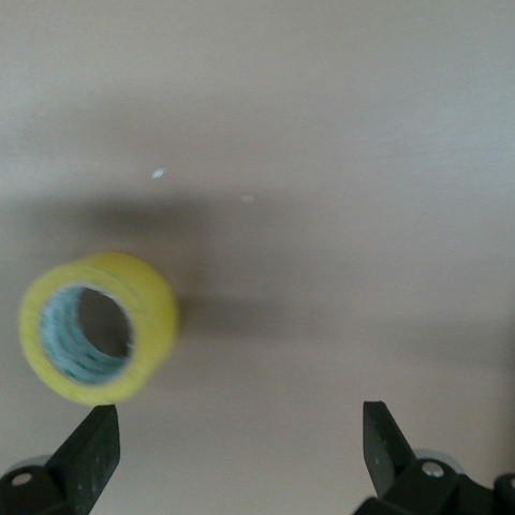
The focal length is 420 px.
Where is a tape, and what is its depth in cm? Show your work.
Position in the image: (92, 378)
Endpoints: (42, 380), (152, 269)
Size in the image = sqrt((152 - 42)^2 + (380 - 269)^2) = 156 px
True size: about 11.4 cm
Depth = focal length * true size / size in the image = 420 * 11.4 / 156 = 30.7 cm
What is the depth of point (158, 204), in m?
0.32
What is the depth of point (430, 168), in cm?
28.9
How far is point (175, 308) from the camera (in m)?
0.34
